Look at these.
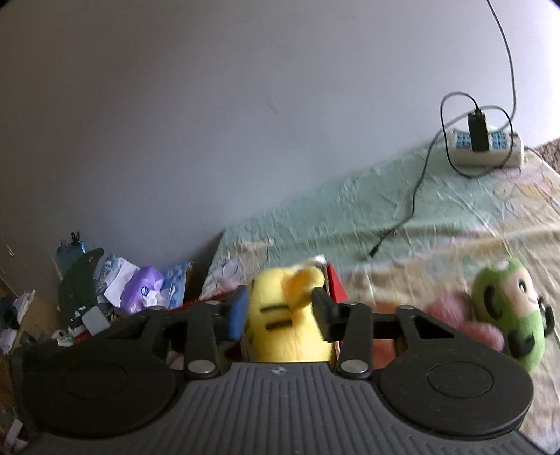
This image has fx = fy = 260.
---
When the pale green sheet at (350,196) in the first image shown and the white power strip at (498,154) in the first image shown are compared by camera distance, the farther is the pale green sheet.
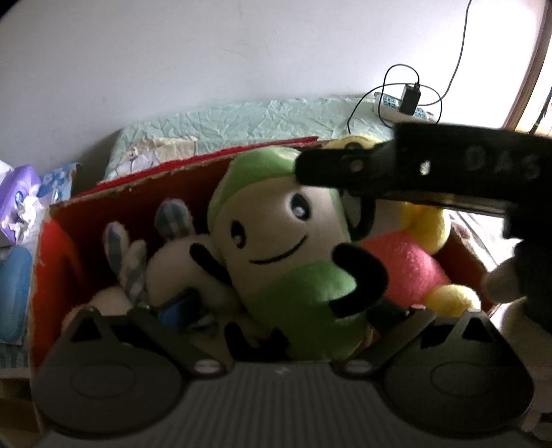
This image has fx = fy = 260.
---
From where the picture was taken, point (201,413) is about 41 mm away.
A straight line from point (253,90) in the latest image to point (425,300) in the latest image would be 545 mm long.
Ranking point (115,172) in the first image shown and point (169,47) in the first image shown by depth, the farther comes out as point (115,172) in the first image shown.
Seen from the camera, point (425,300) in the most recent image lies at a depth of 137 mm.
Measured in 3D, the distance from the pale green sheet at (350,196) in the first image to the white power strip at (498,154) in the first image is 330 mm.
